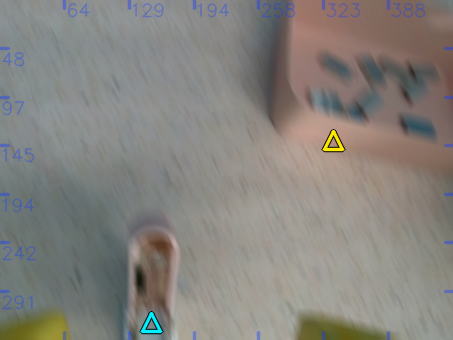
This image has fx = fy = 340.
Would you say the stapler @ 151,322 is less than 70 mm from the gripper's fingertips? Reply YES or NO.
NO.
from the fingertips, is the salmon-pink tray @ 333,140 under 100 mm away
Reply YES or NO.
NO.
